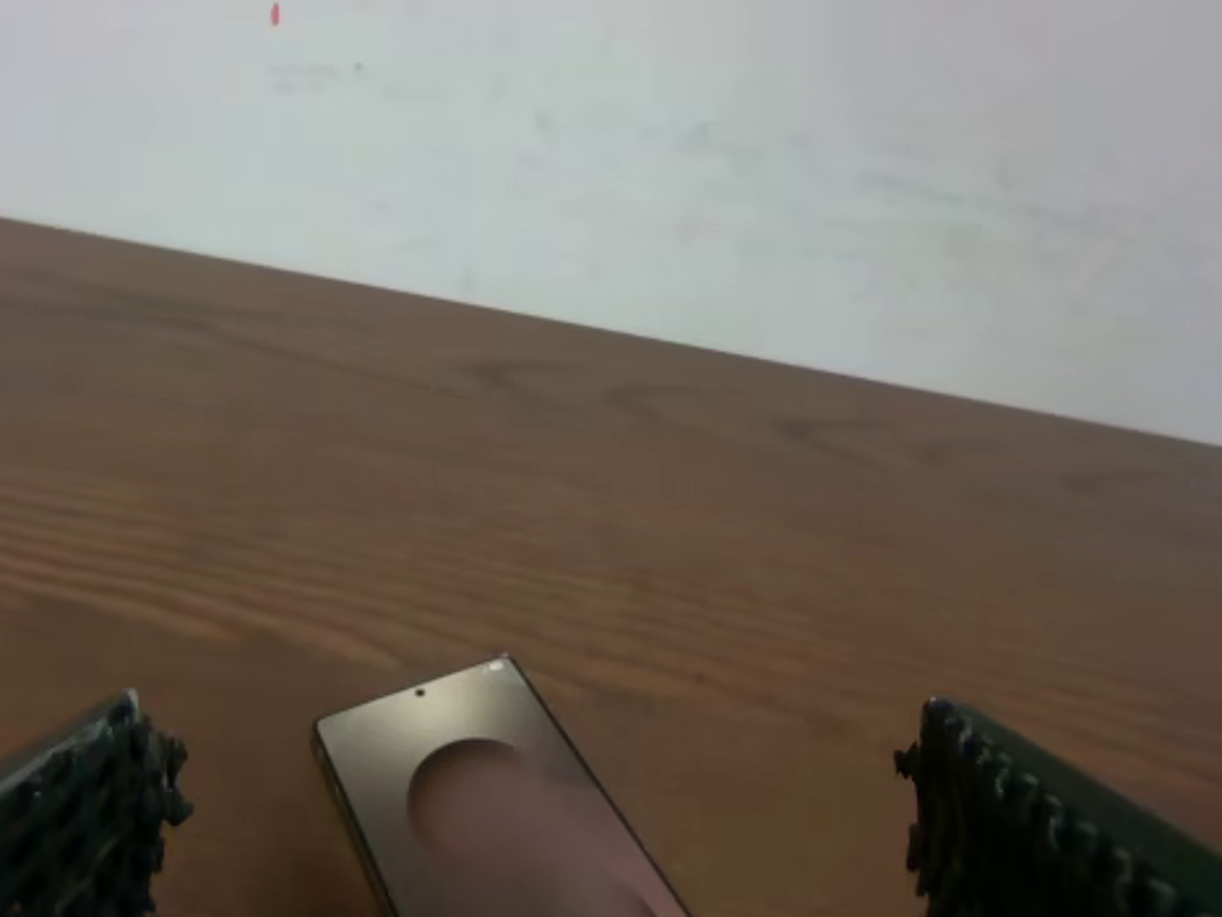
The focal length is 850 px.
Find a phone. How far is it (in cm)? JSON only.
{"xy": [483, 816], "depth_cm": 26.2}
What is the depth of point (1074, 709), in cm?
36.6
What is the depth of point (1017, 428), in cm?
61.4
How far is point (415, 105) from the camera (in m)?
0.56
